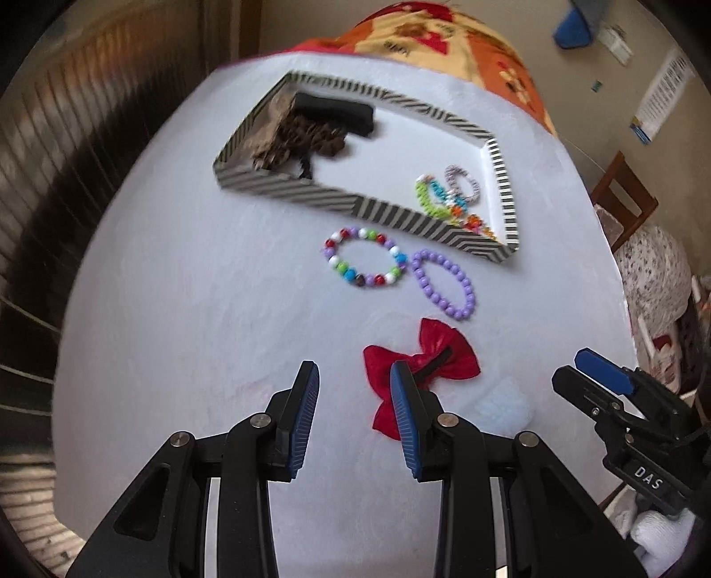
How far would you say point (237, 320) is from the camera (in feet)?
0.68

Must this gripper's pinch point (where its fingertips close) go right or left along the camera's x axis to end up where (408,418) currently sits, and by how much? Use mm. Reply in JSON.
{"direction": "right", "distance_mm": 18}

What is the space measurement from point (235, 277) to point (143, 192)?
0.17 m

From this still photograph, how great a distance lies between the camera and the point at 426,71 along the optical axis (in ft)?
1.17

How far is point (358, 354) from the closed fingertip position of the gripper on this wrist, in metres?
0.09

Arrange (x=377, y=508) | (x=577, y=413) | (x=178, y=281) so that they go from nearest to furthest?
(x=377, y=508)
(x=178, y=281)
(x=577, y=413)

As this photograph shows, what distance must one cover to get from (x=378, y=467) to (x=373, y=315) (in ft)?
0.42

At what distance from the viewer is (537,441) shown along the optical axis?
6.2 centimetres

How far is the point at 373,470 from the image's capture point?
18.4 centimetres

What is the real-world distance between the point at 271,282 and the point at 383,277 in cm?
9.8

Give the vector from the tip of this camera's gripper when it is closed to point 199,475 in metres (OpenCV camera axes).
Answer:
(-0.048, 0.020, -0.070)

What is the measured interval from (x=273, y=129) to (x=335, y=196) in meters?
0.11

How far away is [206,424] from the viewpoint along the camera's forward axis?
0.17m

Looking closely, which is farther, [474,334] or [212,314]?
[474,334]

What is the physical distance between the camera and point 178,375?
0.18 m

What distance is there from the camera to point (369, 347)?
0.704 feet

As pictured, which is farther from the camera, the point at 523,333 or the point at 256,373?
the point at 523,333

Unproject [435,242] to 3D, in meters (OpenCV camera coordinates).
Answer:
(0.085, -0.059, 0.278)

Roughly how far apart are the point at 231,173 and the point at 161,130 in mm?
198

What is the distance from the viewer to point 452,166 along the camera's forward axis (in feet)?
1.05

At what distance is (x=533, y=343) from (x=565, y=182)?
432 millimetres

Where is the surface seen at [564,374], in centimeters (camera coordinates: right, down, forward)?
(13.0, 4.7, 12.9)

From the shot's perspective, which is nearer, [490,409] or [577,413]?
[490,409]

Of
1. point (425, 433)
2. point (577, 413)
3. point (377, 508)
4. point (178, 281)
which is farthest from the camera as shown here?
point (577, 413)

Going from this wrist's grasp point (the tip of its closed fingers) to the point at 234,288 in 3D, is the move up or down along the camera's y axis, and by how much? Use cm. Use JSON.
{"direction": "up", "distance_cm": 4.3}

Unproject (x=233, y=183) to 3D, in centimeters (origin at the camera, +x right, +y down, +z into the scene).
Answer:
(-12.4, -11.6, 24.1)

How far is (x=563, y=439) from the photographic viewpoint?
8.92 inches
